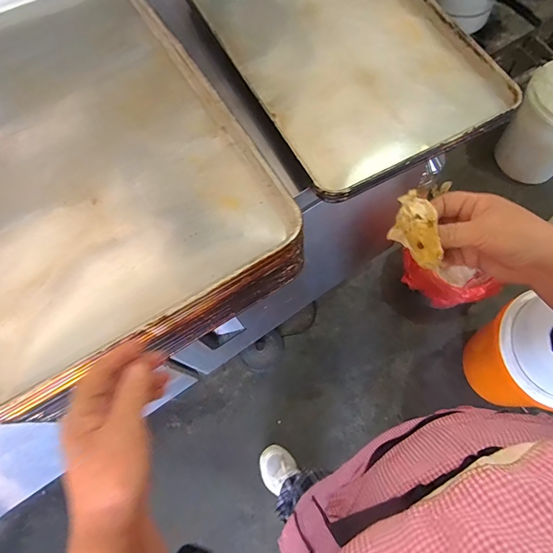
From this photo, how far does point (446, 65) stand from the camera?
0.69m

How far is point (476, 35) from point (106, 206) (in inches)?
57.00

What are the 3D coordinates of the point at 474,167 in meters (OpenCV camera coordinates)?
(0.843, -0.463, 1.553)

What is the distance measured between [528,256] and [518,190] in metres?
1.54

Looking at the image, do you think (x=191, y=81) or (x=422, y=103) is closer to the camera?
(x=191, y=81)

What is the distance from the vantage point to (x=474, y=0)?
114.6cm

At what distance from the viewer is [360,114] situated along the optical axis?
25.64 inches

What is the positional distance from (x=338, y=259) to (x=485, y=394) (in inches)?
26.18

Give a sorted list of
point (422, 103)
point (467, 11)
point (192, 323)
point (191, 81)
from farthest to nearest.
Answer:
point (467, 11) > point (422, 103) > point (191, 81) > point (192, 323)

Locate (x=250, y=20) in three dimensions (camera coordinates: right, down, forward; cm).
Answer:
(-4.8, -49.9, 76.4)

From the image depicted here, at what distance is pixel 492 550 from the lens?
0.19 meters

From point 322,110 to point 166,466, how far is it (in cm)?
112.0

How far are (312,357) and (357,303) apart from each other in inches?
9.92

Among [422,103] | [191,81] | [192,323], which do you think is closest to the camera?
[192,323]

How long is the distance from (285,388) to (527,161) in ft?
4.16

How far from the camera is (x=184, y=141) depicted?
537mm

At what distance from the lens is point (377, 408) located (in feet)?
4.10

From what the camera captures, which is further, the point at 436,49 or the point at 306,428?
the point at 306,428

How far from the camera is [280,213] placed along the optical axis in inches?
18.85

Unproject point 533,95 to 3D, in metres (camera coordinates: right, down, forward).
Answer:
(0.872, -0.613, 1.210)

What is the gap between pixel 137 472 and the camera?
0.971 feet

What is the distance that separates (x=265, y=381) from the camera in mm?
1292

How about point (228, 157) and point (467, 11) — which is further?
point (467, 11)
